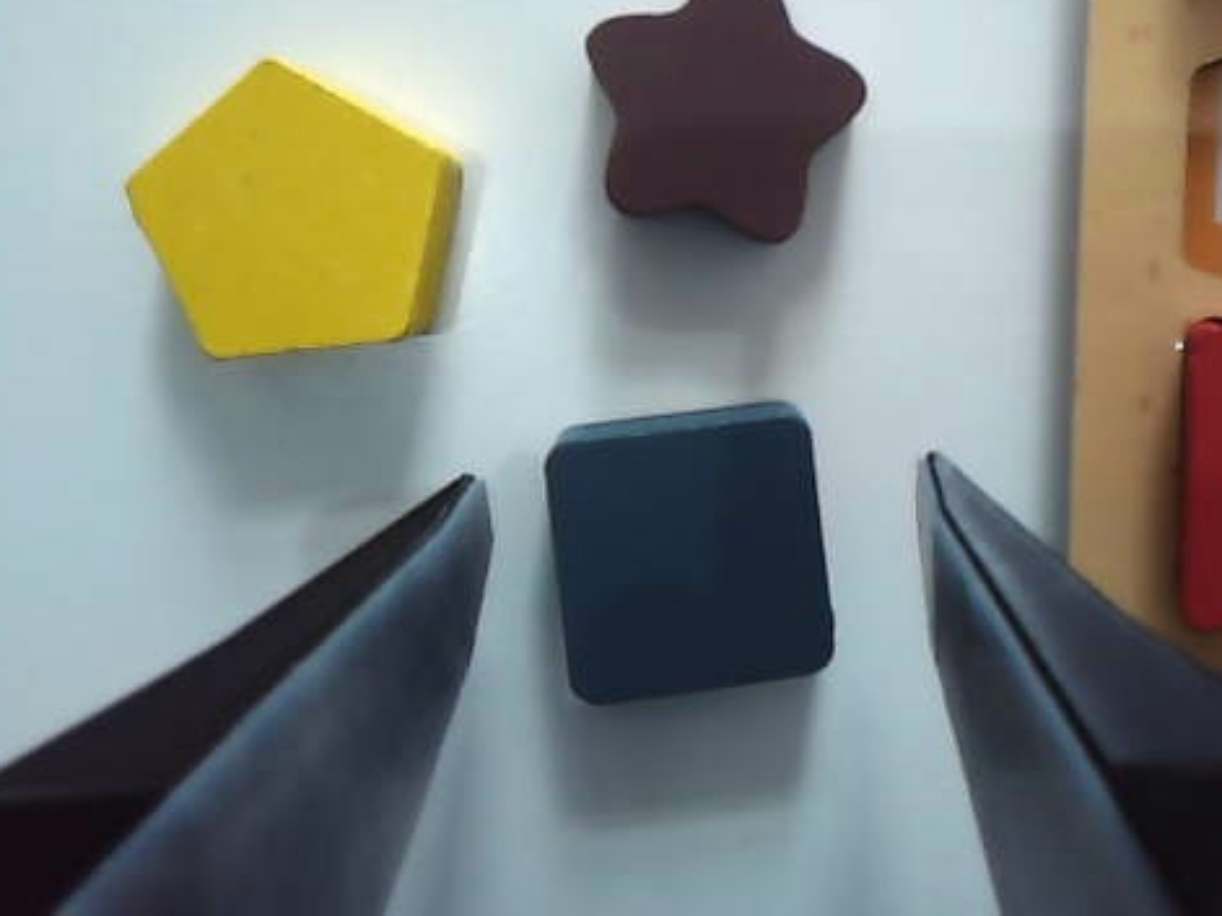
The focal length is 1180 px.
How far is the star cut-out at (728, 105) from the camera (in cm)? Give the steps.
Actual size ≈ 3.0 cm
Opposite edges: (615, 121), (864, 86)
Apparent size = √((864 − 615)² + (121 − 86)²) = 251 px
Depth = focal length × actual size ÷ apparent size = 1180 × 3.0 ÷ 251 = 14.1 cm
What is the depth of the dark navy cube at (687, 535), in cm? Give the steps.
Actual size ≈ 3.3 cm
Opposite edges: (673, 416), (706, 690)
Apparent size = √((706 − 673)² + (690 − 416)²) = 276 px
Depth = focal length × actual size ÷ apparent size = 1180 × 3.3 ÷ 276 = 14.1 cm
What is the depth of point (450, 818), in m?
0.153
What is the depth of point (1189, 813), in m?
0.068
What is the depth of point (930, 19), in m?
0.150
